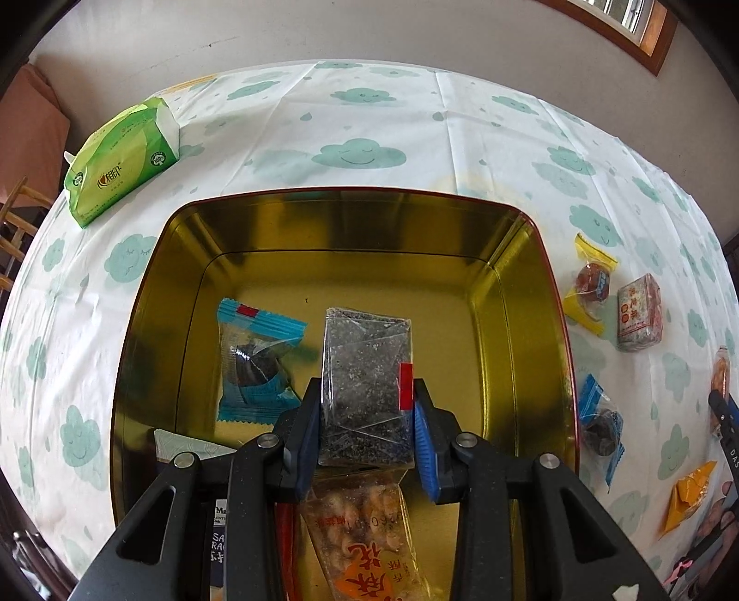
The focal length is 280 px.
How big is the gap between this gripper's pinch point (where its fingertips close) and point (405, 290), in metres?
0.056

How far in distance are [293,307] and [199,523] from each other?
4.48 inches

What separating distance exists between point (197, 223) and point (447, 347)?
0.468ft

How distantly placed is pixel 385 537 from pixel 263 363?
0.286 feet

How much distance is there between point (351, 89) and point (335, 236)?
9.28 inches

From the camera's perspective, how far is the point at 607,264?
14.2 cm

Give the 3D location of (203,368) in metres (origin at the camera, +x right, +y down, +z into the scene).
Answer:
(-0.087, 0.028, 0.131)

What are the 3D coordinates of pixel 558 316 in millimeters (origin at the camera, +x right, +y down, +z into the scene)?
(74, 1, 94)

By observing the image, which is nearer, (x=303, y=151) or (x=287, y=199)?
(x=287, y=199)

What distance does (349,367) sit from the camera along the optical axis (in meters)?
0.105

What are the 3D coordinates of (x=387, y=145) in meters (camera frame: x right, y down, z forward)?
(0.016, -0.136, 0.200)

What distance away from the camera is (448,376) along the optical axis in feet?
0.446

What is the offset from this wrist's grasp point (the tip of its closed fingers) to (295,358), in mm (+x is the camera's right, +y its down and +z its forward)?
(-35, -13, 6)

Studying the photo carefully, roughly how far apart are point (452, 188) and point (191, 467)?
211 millimetres

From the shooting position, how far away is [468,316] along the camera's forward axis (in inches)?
5.84

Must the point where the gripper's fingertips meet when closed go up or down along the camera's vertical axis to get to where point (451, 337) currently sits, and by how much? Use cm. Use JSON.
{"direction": "up", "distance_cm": 2.3}

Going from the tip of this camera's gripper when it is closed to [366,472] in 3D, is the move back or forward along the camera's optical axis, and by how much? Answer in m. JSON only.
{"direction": "back", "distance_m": 0.032}

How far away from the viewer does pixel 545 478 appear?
0.055 m

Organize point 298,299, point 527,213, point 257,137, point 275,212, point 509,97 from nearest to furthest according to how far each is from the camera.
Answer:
point 275,212, point 298,299, point 527,213, point 257,137, point 509,97

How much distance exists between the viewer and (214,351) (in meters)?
0.137

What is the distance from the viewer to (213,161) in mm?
195

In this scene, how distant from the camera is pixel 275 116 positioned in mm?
221

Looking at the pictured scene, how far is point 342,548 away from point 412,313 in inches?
4.63

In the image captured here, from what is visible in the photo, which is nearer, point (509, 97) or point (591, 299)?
point (591, 299)

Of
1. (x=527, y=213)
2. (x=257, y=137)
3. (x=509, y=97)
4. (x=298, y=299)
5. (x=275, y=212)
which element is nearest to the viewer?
(x=275, y=212)

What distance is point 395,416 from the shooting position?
0.325 ft
